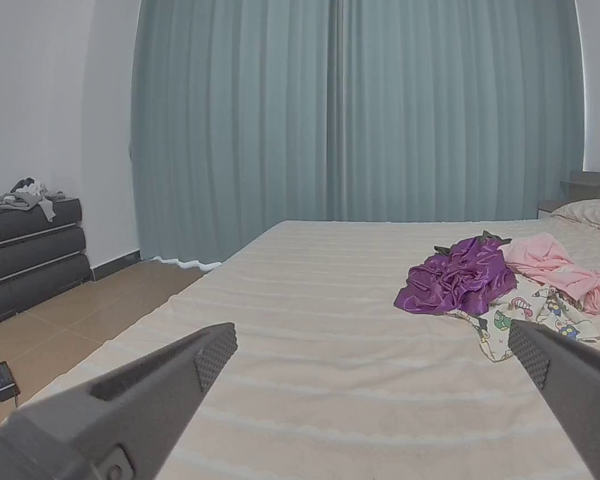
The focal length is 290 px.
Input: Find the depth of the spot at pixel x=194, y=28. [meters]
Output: 1.718
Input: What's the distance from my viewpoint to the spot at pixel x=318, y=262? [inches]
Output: 38.0
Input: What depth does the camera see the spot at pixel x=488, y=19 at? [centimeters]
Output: 122.4
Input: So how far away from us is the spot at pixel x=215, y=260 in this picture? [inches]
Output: 85.2
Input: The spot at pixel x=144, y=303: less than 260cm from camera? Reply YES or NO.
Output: YES
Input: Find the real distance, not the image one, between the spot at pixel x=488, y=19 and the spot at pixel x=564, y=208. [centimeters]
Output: 128.8
